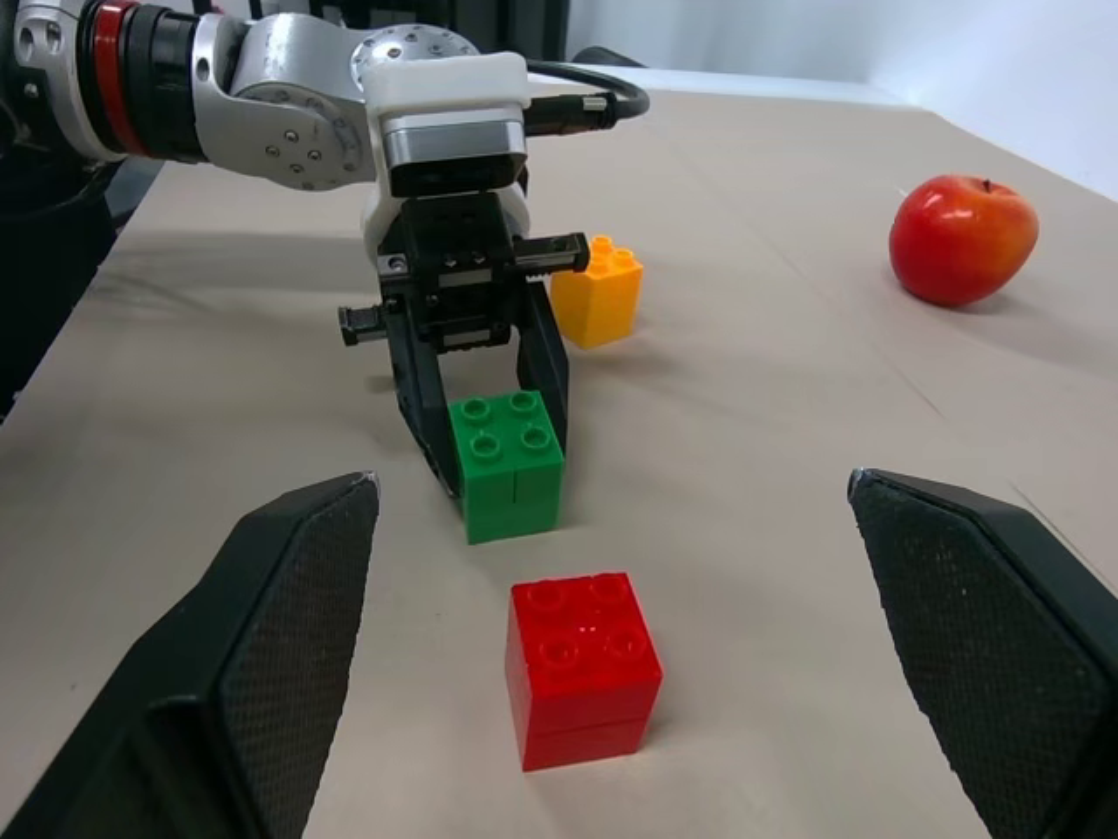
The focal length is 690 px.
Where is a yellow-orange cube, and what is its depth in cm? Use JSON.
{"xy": [596, 301], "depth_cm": 32.2}
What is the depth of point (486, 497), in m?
0.225
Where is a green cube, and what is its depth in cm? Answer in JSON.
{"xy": [510, 455], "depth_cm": 22.4}
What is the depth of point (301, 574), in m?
0.073
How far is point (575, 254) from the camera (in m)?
0.265
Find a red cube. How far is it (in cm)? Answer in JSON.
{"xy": [584, 673], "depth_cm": 16.6}
